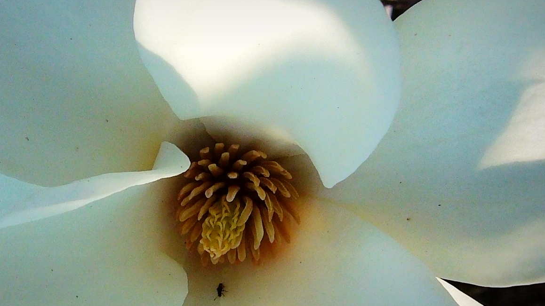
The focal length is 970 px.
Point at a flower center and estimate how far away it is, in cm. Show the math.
Pixel: (235, 203)
Opposite edges: (191, 248), (276, 162)
Size in the image = √((276 - 191)² + (248 - 162)²) = 121 px
Physical size ≈ 2.4 cm
Depth = focal length × physical size / size in the image = 970 × 2.4 / 121 = 19.2 cm
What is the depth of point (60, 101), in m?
0.170
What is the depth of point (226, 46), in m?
0.156
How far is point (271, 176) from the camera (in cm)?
19.0
